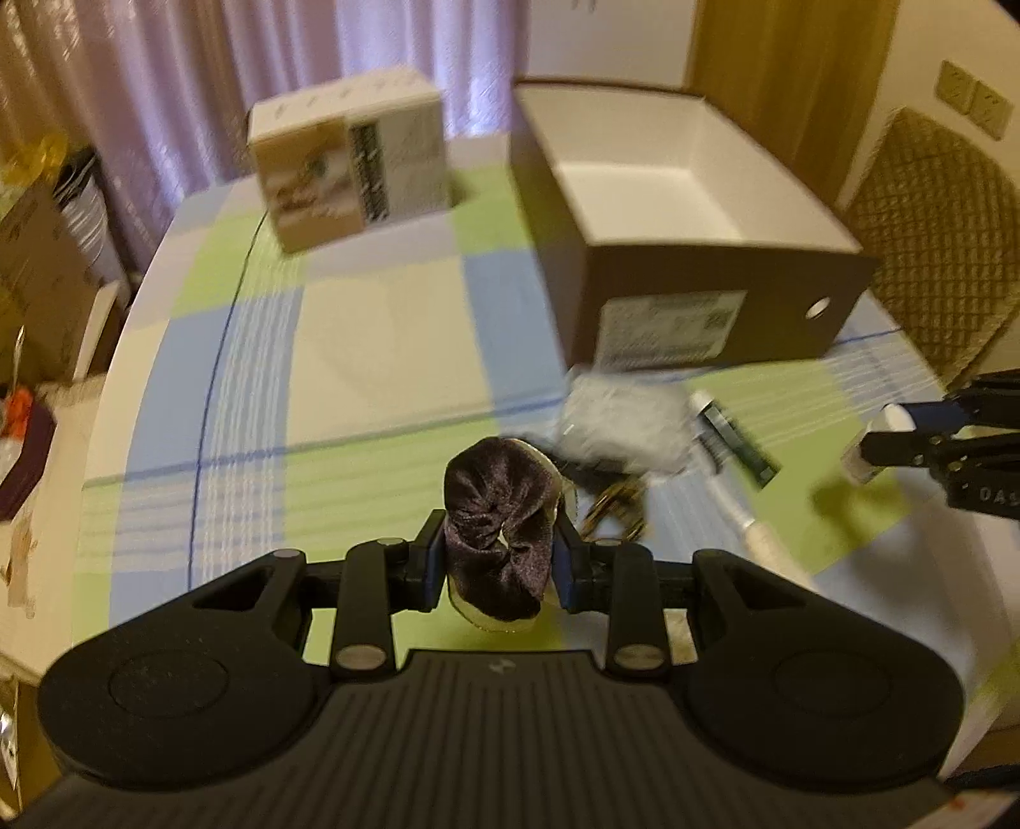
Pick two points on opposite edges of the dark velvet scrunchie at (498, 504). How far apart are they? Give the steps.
Actual span ≈ 5.2 cm
Edges: (482, 613), (511, 439)
Apparent span = √((511 − 482)² + (613 − 439)²) = 176 px
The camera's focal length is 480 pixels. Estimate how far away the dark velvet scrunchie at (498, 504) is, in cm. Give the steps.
Distance from the camera = focal length × actual span ÷ apparent span = 480 × 5.2 ÷ 176 = 14.2 cm
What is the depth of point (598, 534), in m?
0.270
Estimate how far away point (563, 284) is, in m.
0.321
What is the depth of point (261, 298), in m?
0.392
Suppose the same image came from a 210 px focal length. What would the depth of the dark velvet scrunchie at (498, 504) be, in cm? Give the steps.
Distance from the camera = focal length × actual span ÷ apparent span = 210 × 5.2 ÷ 176 = 6.2 cm
